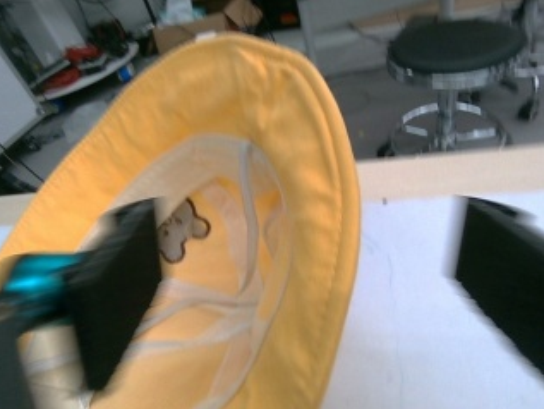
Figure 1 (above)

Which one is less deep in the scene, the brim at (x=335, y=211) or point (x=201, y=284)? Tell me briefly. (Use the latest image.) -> Looks like the brim at (x=335, y=211).
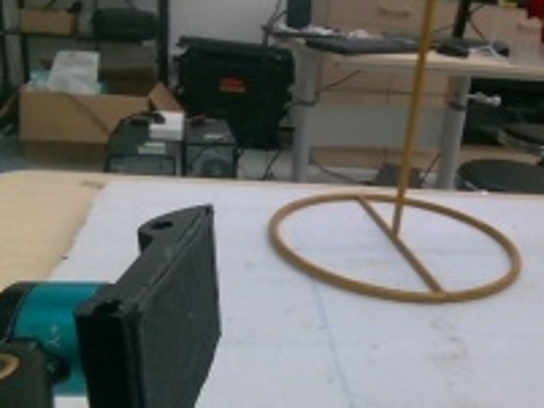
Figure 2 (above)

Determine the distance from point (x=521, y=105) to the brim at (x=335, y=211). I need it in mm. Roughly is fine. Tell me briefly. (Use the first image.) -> About 1632 millimetres apart.
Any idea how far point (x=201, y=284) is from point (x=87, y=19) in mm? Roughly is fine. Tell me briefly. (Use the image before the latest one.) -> Best guess: 3279 millimetres.
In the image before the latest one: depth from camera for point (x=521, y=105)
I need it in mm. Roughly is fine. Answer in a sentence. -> I'd estimate 1397 millimetres.
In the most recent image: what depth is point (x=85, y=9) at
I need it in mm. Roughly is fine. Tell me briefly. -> Looks like 3108 millimetres.
